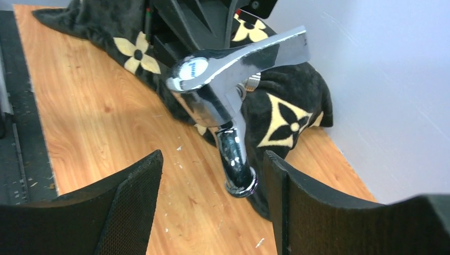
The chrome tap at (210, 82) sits 63 mm from the gripper's fingertips.
